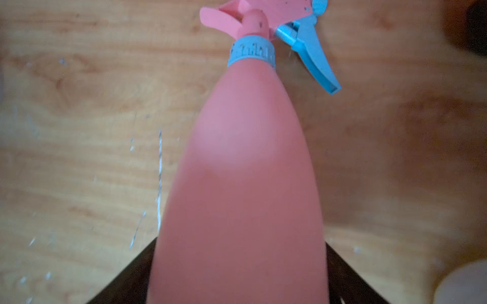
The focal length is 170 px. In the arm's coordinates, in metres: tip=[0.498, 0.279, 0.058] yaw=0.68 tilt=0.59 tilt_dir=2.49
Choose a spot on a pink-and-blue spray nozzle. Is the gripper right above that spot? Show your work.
Pink-and-blue spray nozzle: pixel (288, 21)
Where the gripper would land: (247, 223)
Offset right in the picture ≈ 0.030 m
Offset up in the picture ≈ 0.134 m
Picture right, in the arm's axes = (cos(yaw), sin(yaw)) = (cos(0.68), sin(0.68)) = (0.778, 0.629)
Picture up, in the arm's axes = (-sin(yaw), cos(yaw)) = (-0.629, 0.778)
Move = offset right · picture right + offset up · picture up = 0.030 · (0.778, 0.629) + 0.134 · (-0.629, 0.778) = (-0.061, 0.123) m
Target = tip + move = (0.498, 0.279) + (-0.061, 0.123) = (0.437, 0.402) m
Length of the move = √((-0.061)² + 0.123²) = 0.137 m
Lined up (within 0.02 m)? 0.137 ≥ 0.02, so no
